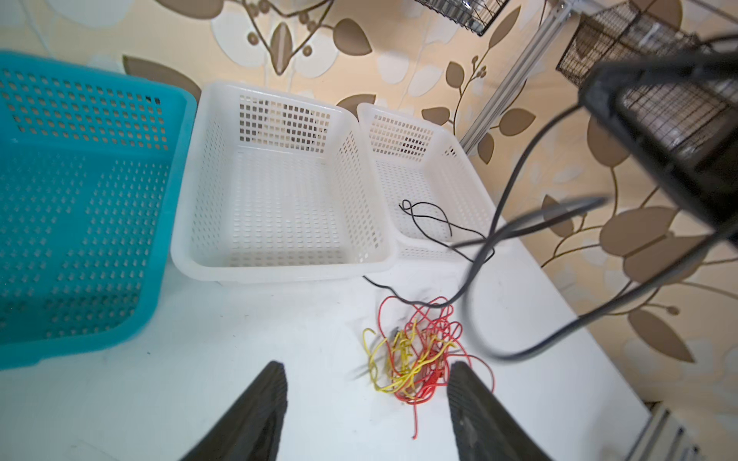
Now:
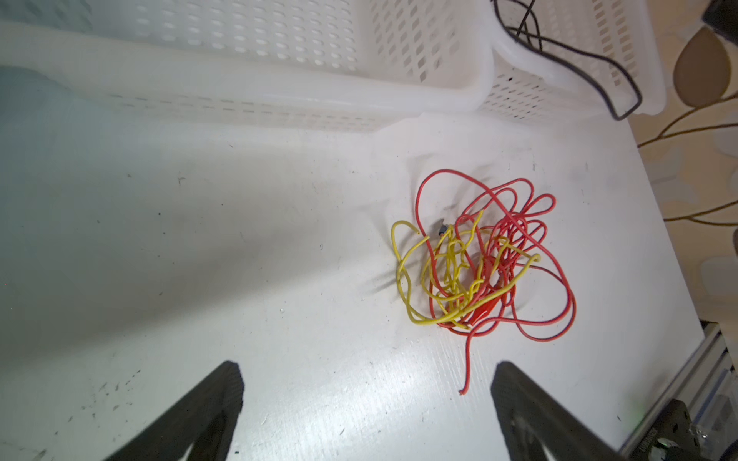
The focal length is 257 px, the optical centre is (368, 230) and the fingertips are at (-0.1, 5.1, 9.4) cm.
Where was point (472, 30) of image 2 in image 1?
[387, 234]
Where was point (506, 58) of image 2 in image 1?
[404, 243]
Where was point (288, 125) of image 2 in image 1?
[302, 282]
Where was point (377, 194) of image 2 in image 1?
[354, 315]
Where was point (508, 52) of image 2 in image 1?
[404, 241]
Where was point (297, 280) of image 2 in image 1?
[307, 372]
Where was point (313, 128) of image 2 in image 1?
[316, 281]
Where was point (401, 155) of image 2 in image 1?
[368, 289]
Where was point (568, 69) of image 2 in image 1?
[438, 243]
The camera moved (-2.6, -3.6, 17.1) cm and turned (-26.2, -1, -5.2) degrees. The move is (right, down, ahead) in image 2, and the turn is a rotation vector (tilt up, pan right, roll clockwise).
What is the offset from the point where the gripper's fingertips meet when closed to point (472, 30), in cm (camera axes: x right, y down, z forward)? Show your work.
Same point in image 1: (387, 234)
Lens distortion: small, but non-square pixels can throw off triangulation
Estimated depth ≈ 16.2 cm
Right of the camera ≈ 6.6 cm
Down from the camera ≈ -11.8 cm
From the fingertips = (right, down, depth) − fingertips = (6.6, -11.8, 16.2) − (-0.1, 5.1, 9.4) = (6.7, -16.9, 6.8) cm
Between the fingers? no
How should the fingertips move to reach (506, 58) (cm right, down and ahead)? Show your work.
Same point in image 1: (404, 243)
Lens distortion: small
With the camera's turn undone = (404, 243) rotated by (26.2, 1, 5.2) degrees = (416, 123)
Disparity in x = 416 − 506 = -90 px
Pixels from centre = 416 − 368 = 48 px
Depth = (focal length × move right − pixels from centre × move ahead) ÷ disparity = (257 × (-2.6) − 48 × 17.1) ÷ (-90) = (-668.2 − 820.8) ÷ (-90) = -1489 ÷ (-90) = 16.5 cm
Right of the camera ≈ 8.8 cm
Down from the camera ≈ -10.3 cm
From the fingertips = (right, down, depth) − fingertips = (8.8, -10.3, 16.5) − (-0.1, 5.1, 9.4) = (8.9, -15.4, 7.1) cm
Between the fingers? no
